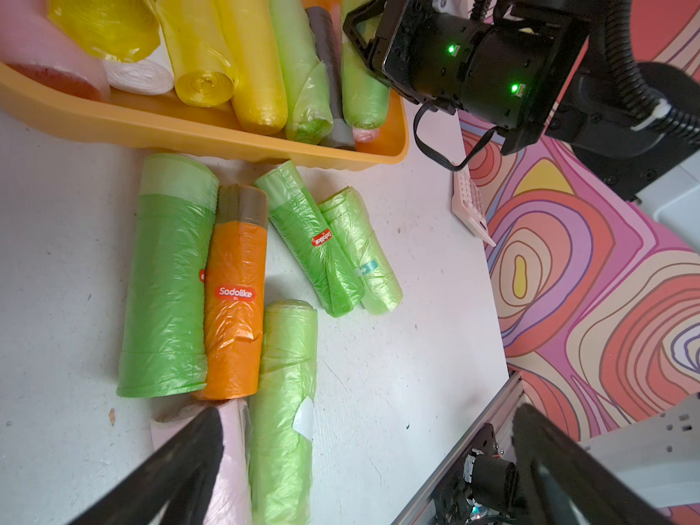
Can you tell me whether the pink roll seen at (x=236, y=459) or point (x=502, y=268) is closer to the camera? Return JSON. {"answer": "pink roll seen at (x=236, y=459)"}
Give me the range from the camera to point (x=385, y=70). I need it in centimetres. Return JSON. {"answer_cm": 23.7}
How far is point (x=502, y=268) located from the pink roll seen at (x=236, y=459) in centimetres? Return JSON. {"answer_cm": 66.8}
Checking: how far is point (x=368, y=439) from my camera right now in centimetres? Return JSON. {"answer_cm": 33.3}
Estimate how far from the lens point (x=687, y=104) is. I need it in centimetres. Return JSON. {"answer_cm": 15.4}
How much distance lies between point (x=301, y=482) and point (x=368, y=439), point to point in centimetres? Return JSON. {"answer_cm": 13.2}
Is it point (x=301, y=482) or point (x=166, y=385) that's farther from the camera? Return JSON. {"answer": "point (x=301, y=482)"}
